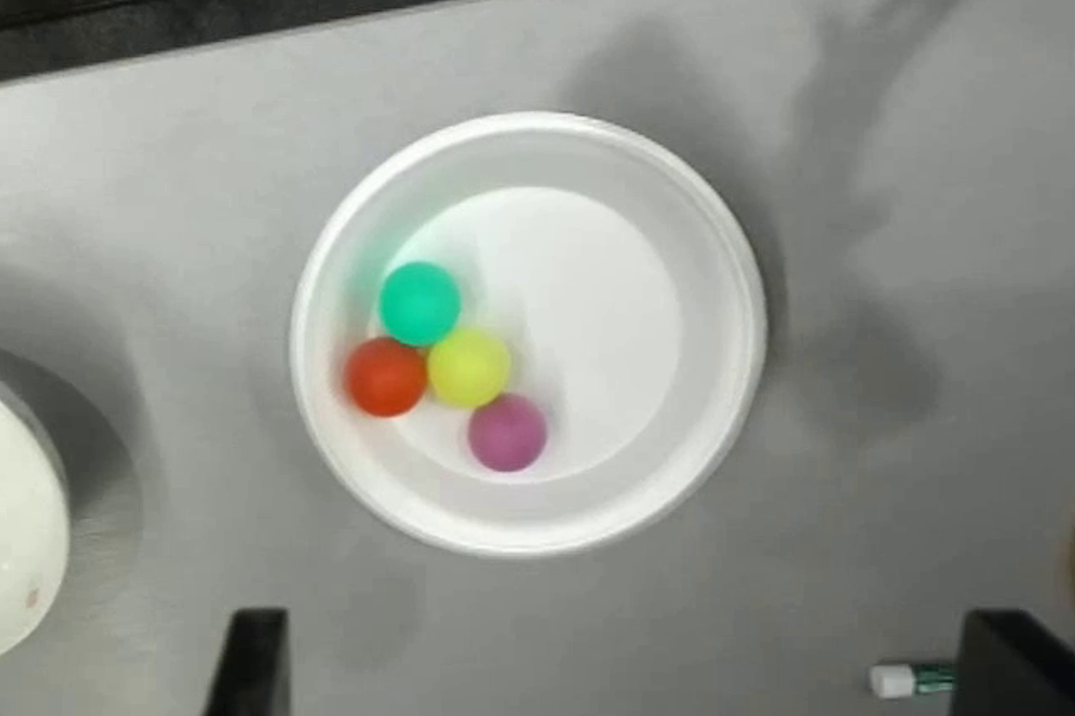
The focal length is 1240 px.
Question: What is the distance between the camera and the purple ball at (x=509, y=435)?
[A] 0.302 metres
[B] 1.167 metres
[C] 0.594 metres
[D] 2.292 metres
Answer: [C]

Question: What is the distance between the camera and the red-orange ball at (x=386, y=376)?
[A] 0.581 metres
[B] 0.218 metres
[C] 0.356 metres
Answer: [A]

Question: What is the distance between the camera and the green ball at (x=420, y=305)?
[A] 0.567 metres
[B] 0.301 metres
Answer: [A]

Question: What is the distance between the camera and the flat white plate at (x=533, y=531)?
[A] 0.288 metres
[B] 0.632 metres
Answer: [B]

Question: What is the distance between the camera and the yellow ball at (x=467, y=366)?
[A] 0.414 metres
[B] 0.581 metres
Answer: [B]

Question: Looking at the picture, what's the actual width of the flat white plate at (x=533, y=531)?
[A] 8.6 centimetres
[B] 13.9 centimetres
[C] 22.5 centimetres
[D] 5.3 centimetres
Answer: [C]

